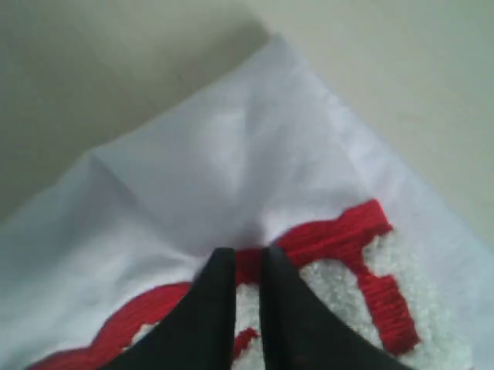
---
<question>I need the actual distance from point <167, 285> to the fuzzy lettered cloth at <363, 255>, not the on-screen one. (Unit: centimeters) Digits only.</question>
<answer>7.1</answer>
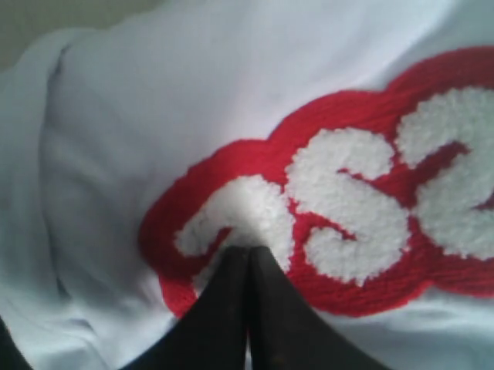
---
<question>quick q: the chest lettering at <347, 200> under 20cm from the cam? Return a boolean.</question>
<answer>True</answer>
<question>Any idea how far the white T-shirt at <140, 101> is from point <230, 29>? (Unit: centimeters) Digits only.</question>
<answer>3.4</answer>
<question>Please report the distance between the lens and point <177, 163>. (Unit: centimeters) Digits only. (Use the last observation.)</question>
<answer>11.7</answer>
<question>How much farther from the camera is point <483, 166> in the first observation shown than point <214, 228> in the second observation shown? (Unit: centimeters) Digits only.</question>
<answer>2.9</answer>
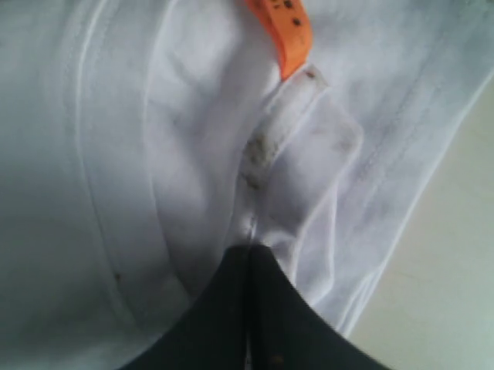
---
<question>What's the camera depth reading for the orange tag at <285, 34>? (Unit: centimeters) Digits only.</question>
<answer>10.5</answer>
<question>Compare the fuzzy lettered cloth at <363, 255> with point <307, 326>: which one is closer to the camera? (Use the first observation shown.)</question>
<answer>point <307, 326></answer>
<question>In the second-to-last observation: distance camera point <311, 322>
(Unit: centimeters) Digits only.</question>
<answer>7.6</answer>
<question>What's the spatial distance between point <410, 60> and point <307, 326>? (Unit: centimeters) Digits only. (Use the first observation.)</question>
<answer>12.2</answer>
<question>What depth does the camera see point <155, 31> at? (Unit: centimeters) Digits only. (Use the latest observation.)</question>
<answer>10.9</answer>
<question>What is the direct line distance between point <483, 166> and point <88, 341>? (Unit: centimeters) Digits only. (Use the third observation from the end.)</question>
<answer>16.0</answer>
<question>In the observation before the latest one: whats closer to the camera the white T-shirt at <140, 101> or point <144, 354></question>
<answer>point <144, 354></answer>
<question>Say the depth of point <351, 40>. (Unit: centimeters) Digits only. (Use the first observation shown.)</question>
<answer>15.7</answer>
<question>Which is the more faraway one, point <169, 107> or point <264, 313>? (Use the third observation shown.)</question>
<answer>point <169, 107></answer>
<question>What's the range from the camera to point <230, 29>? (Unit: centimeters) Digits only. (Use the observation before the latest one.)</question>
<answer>11.0</answer>
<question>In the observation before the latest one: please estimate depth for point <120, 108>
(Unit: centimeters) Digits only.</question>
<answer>11.4</answer>
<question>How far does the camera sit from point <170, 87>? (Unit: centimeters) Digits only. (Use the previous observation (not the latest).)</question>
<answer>11.3</answer>
